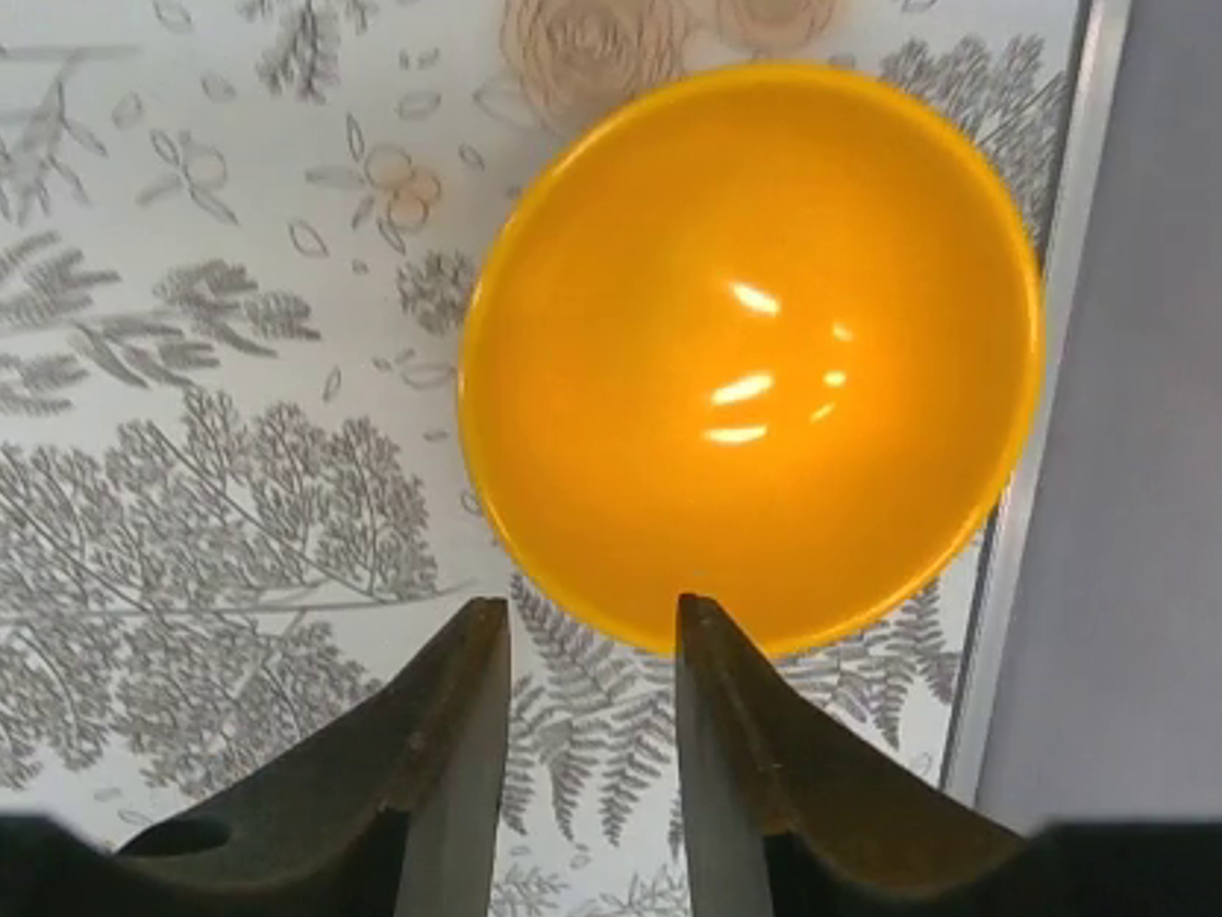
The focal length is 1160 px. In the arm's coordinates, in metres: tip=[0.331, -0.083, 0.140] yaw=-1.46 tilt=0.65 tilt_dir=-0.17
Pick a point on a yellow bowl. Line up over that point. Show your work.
Yellow bowl: at (753, 342)
Going straight down, the gripper lands at: (520, 486)
Error right in the image ≈ 0.055 m
Error up in the image ≈ 0.021 m
Image right, in the arm's axes = (cos(yaw), sin(yaw)) = (cos(-1.46), sin(-1.46)) = (0.111, -0.994)
Image up, in the arm's axes = (-sin(yaw), cos(yaw)) = (0.994, 0.111)
Move = error right · image right + error up · image up = 0.055 · (0.111, -0.994) + 0.021 · (0.994, 0.111) = (0.027, -0.052) m
Target = tip + move = (0.331, -0.083) + (0.027, -0.052) = (0.358, -0.135) m
Length of the move = √(0.027² + (-0.052)²) = 0.059 m
Lined up before moving (within 0.02 m)? 0.059 ≥ 0.02, so no
